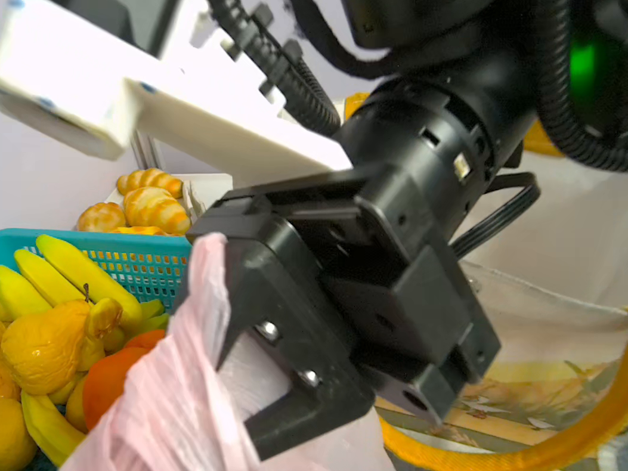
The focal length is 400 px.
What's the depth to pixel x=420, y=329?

10.0 cm

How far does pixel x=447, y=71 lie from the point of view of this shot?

14.6 cm

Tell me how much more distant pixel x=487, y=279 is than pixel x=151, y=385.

12.2 cm

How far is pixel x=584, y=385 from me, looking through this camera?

29.1 cm

